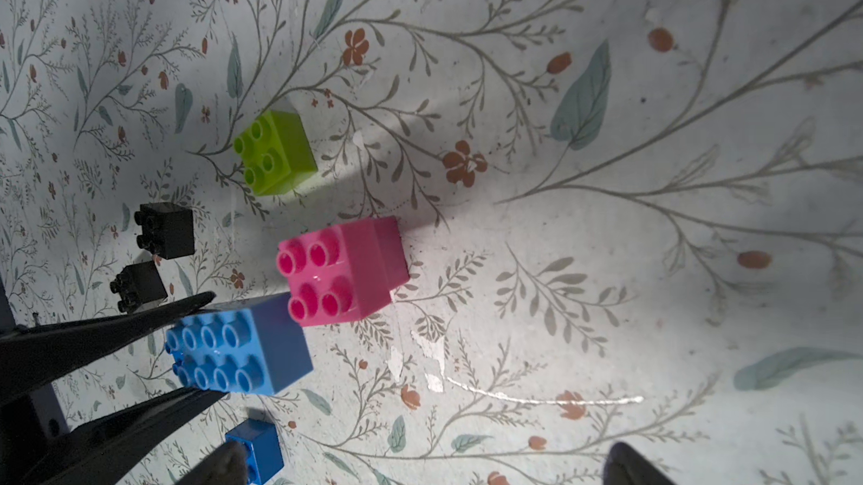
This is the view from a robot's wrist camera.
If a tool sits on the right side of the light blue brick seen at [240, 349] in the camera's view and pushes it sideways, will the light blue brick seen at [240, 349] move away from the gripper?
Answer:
yes
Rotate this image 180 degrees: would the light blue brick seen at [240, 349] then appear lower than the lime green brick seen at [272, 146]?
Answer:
no
